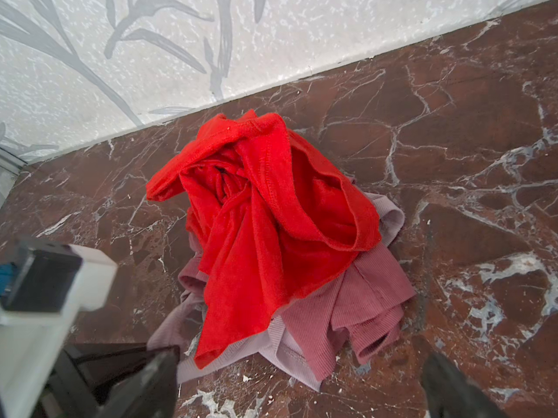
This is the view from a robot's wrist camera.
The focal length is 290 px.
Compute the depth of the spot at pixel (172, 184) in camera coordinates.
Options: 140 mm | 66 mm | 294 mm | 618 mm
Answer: 294 mm
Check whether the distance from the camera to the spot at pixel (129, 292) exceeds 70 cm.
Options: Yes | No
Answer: No
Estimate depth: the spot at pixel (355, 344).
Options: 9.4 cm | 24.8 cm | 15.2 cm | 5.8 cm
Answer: 24.8 cm
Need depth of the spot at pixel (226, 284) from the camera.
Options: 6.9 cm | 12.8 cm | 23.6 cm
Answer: 23.6 cm
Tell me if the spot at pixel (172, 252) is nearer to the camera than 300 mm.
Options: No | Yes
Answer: No
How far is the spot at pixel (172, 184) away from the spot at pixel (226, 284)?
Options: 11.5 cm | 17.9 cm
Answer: 11.5 cm
